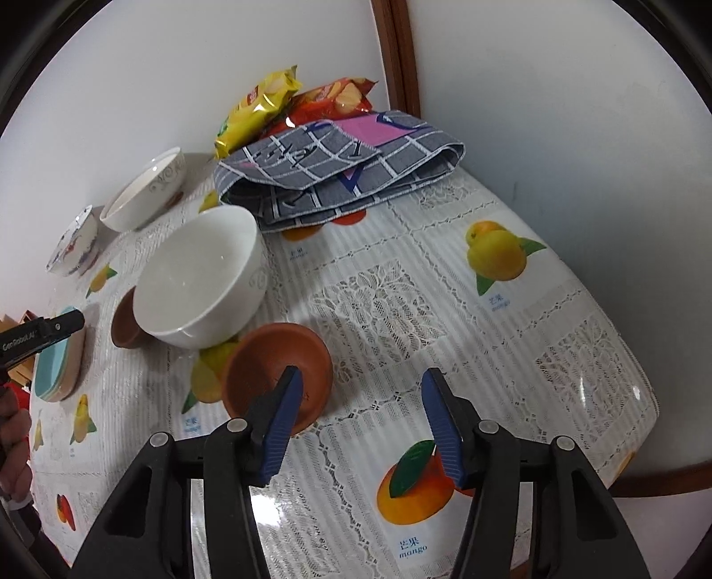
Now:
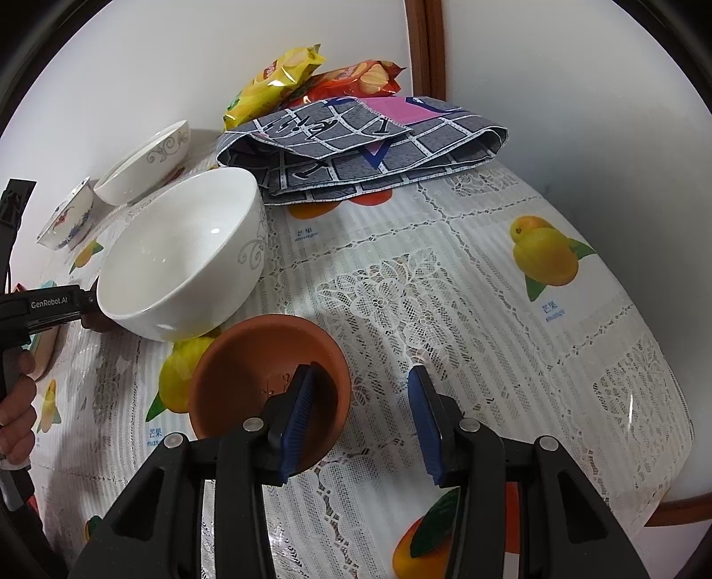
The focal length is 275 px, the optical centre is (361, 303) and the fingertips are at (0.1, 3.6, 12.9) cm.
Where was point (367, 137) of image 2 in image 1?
[343, 163]
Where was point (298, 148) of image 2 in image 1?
[285, 178]
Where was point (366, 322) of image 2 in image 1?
[347, 320]
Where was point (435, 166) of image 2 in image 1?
[402, 184]
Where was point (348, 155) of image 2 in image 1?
[328, 181]
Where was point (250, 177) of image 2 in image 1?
[249, 216]
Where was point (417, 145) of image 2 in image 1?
[385, 167]
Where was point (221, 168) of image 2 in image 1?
[223, 206]
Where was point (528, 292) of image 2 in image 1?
[478, 288]
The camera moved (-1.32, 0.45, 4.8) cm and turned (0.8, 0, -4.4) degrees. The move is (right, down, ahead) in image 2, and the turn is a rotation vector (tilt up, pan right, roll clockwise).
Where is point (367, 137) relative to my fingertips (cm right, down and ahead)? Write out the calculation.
In image 1: (343, 163)
Lens distortion: too large to triangulate
Depth by eye ≈ 21.1 cm
Right of the camera ≈ 0.5 cm
Down from the camera ≈ -14.6 cm
From the fingertips = (right, down, depth) − fingertips = (0.5, -14.6, 21.1) − (0.1, 3.6, 12.9) = (0.4, -18.2, 8.2) cm
If I closed now, would that point be between the fingertips? no
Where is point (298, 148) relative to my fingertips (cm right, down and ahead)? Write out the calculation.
In image 1: (285, 178)
Lens distortion: too large to triangulate
Depth by eye ≈ 20.3 cm
Right of the camera ≈ -5.4 cm
Down from the camera ≈ -13.3 cm
From the fingertips = (right, down, depth) − fingertips = (-5.4, -13.3, 20.3) − (0.1, 3.6, 12.9) = (-5.5, -16.9, 7.4) cm
If I closed now, would that point be between the fingertips? no
